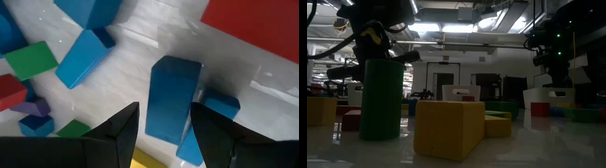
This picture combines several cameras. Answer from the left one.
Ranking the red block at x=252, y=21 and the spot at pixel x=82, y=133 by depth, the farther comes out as the spot at pixel x=82, y=133.
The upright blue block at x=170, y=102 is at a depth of 10 cm.
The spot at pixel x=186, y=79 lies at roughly 9 cm from the camera.
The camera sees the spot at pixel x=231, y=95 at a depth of 11 cm.
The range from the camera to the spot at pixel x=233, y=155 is 6 cm.
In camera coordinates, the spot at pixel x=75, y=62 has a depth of 14 cm.
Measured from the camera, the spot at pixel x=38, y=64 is 16 cm away.
